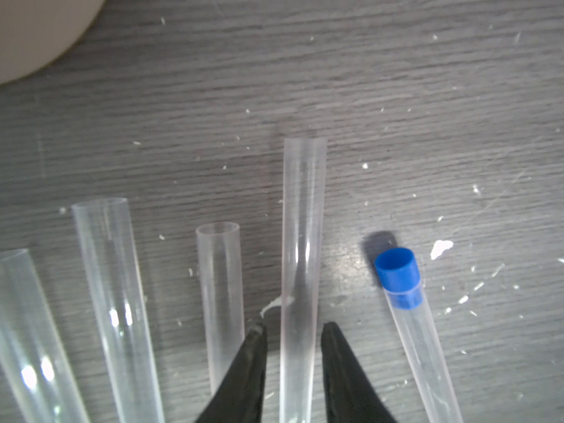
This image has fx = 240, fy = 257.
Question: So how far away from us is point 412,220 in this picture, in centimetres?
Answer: 10.1 cm.

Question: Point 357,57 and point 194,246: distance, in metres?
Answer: 0.092 m.

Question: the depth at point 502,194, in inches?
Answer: 4.0 in.

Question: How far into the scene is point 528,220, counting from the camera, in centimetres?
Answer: 10.5 cm.

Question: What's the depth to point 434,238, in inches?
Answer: 4.1 in.

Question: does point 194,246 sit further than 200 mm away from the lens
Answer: Nope.

